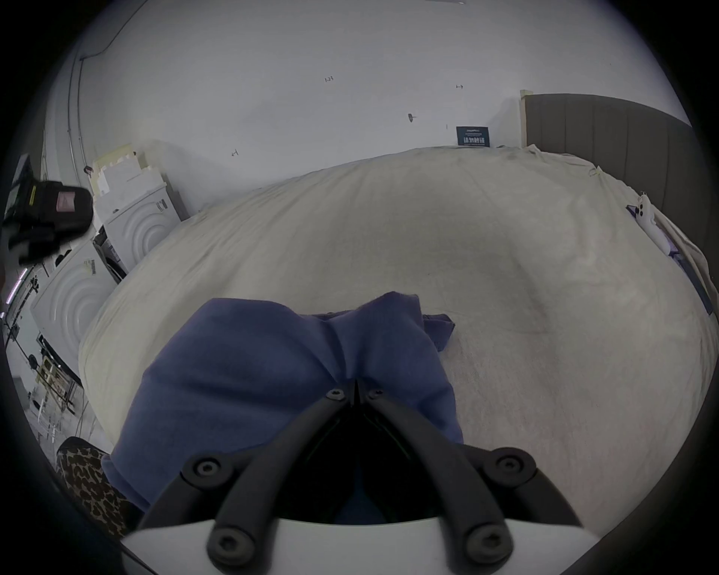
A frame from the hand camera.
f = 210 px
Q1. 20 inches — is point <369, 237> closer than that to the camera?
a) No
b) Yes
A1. b)

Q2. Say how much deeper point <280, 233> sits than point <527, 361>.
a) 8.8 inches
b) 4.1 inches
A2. a)

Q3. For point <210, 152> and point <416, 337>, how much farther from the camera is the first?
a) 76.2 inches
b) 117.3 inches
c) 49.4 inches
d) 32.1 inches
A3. d)

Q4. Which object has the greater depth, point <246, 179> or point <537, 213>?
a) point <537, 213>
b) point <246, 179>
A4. b)

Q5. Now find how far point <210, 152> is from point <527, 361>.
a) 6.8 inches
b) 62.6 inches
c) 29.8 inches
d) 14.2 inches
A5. b)

